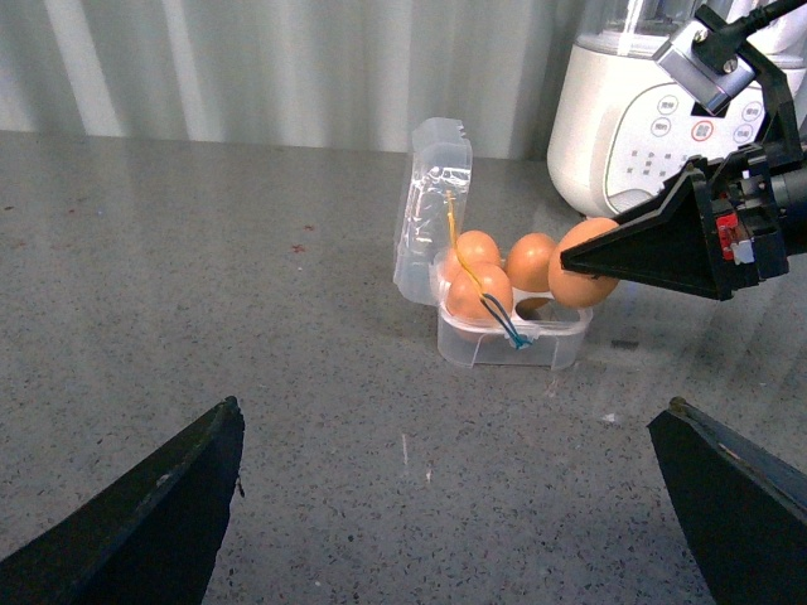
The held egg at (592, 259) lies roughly 209 millimetres from the fingertips.
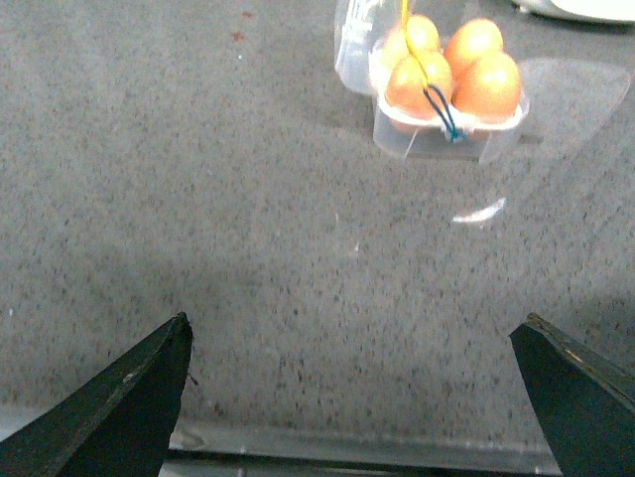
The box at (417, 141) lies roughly 192 millimetres from the fingertips.
